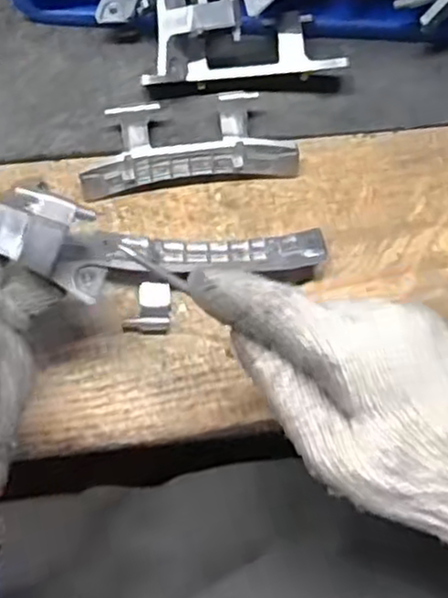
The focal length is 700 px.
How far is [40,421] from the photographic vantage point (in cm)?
46.9

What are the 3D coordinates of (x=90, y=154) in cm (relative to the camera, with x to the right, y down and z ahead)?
(-9.8, -10.6, 50.4)

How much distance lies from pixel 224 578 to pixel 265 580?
0.089 ft

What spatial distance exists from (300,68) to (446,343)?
24.7cm

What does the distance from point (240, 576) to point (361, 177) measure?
0.281 m

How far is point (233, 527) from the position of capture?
0.524 metres

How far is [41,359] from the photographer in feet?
1.567

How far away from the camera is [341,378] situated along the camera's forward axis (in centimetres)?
31.8

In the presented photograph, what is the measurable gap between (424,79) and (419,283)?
0.535 ft

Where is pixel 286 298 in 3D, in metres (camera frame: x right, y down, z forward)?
(0.028, -0.003, 0.326)

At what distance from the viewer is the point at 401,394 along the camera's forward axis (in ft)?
1.025

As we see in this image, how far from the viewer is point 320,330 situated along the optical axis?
31.6 cm

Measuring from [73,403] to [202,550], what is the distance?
13.8cm

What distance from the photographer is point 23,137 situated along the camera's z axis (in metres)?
0.500

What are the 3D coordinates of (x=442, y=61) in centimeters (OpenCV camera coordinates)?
(17.1, -18.6, 53.4)

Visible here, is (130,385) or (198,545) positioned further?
(198,545)

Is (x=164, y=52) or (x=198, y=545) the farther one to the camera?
(x=198, y=545)

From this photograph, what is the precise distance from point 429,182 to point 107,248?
0.237m

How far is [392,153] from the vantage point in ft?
1.708

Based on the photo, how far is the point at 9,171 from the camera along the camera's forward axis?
0.500 meters
